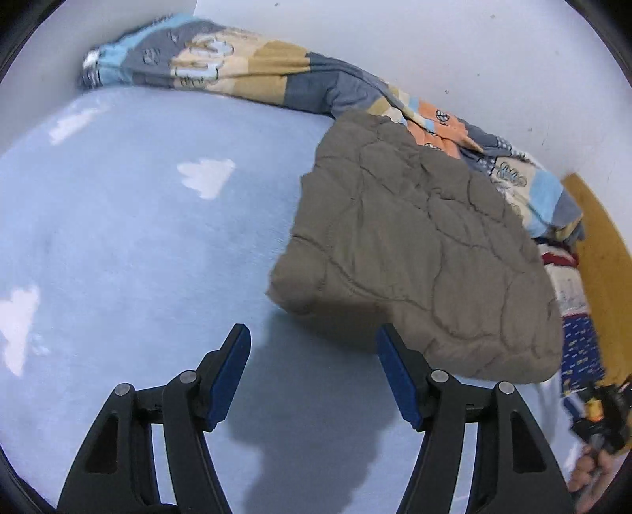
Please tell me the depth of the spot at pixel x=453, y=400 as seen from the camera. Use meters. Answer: 0.056
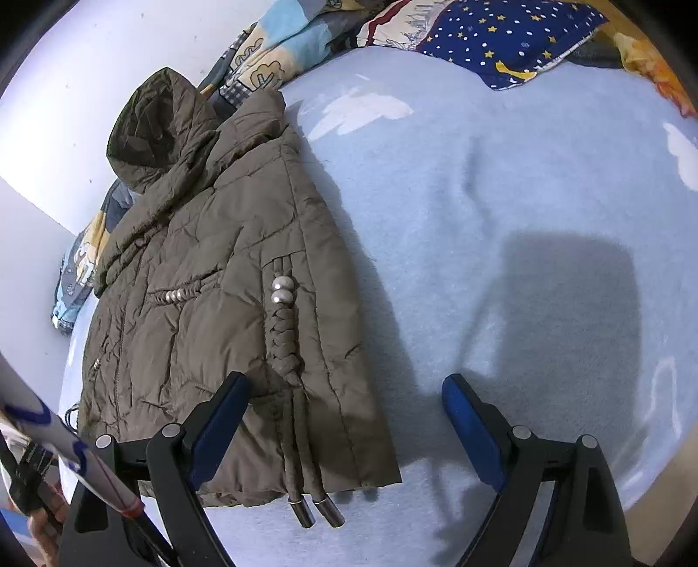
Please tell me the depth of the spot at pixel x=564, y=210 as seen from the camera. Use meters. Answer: 0.114
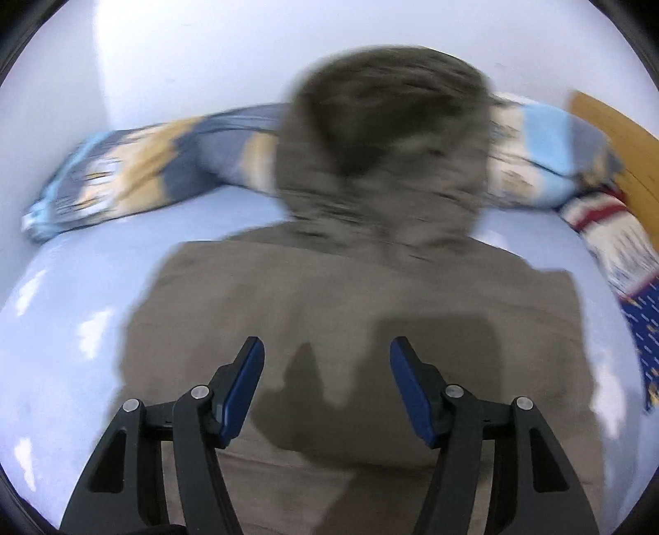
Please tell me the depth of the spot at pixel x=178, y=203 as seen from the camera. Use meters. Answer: 0.426
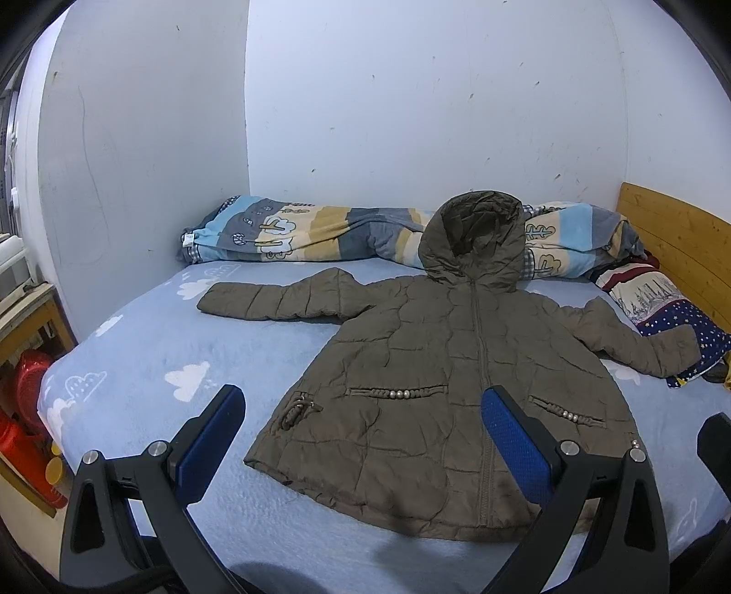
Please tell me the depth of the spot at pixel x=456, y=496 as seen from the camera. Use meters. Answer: 0.228
